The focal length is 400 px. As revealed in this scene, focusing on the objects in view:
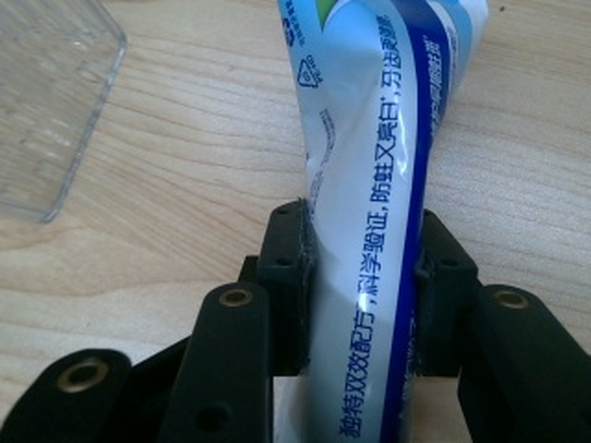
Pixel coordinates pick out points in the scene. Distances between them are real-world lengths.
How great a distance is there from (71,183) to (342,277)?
0.118m

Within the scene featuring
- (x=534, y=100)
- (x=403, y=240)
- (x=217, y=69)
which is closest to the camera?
(x=403, y=240)

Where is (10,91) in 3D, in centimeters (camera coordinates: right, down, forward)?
(-8.1, -3.7, 11.7)

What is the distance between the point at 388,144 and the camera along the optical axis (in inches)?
2.74

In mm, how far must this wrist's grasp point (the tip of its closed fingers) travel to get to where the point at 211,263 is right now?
47

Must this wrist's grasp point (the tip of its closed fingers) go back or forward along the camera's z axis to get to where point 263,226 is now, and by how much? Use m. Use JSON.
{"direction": "forward", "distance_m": 0.020}

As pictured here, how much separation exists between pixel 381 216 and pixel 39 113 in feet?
0.379

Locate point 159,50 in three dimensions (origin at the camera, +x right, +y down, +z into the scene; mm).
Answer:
(-51, -64, 153)

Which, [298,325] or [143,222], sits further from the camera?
[143,222]

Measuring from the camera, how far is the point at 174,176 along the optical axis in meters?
0.141

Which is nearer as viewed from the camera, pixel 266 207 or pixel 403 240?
pixel 403 240

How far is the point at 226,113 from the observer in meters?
0.142

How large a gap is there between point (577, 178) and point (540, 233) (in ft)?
0.068

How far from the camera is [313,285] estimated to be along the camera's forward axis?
82 mm

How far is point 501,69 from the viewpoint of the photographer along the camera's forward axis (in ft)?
0.417

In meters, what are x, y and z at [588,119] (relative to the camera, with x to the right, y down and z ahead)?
(0.091, -0.032, 0.119)

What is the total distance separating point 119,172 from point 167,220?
2.7cm

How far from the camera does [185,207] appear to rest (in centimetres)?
13.8

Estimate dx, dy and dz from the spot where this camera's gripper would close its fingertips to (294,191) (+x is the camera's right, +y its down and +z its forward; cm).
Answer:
(-1.5, -1.6, 2.0)

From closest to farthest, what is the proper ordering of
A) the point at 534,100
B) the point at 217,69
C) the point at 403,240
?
the point at 403,240, the point at 534,100, the point at 217,69

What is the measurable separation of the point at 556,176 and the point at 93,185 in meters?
0.154

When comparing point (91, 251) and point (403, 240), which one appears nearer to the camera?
point (403, 240)

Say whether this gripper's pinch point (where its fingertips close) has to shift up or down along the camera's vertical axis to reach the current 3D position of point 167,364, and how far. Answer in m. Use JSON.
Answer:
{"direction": "down", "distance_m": 0.018}

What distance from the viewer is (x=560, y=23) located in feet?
0.416

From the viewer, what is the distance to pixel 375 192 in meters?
0.071

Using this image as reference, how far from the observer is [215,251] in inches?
5.24
